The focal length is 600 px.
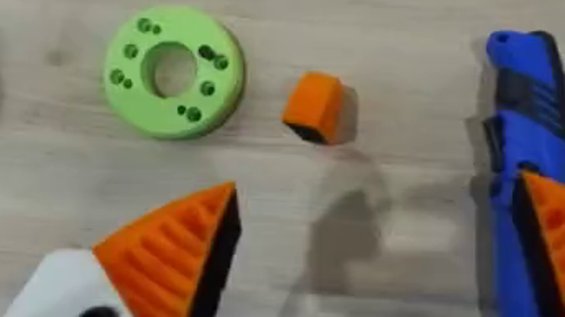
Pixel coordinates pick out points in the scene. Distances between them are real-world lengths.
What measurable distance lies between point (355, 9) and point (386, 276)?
0.600 feet

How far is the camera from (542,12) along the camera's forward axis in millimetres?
388

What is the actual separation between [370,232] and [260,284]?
0.081 meters

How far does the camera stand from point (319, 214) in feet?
1.316

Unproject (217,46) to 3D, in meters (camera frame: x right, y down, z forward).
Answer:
(-0.041, -0.073, 0.402)

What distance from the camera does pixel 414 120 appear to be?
1.298 feet

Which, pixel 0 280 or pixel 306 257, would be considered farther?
pixel 0 280

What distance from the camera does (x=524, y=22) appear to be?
0.389m

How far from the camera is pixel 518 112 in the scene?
35.1 cm

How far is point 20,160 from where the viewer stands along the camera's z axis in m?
0.440

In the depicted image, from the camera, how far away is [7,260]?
1.427ft

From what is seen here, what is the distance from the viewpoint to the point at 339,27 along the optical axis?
41.0 cm

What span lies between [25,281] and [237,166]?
0.163 meters

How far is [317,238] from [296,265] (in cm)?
2.2

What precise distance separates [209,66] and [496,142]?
7.52 inches

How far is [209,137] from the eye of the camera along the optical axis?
1.374 feet

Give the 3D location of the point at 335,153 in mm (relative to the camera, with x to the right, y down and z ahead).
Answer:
(36, -3, 403)

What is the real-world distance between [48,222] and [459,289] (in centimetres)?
28.0

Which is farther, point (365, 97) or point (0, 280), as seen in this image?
point (0, 280)

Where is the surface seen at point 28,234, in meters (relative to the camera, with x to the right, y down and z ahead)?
(-0.170, 0.051, 0.434)
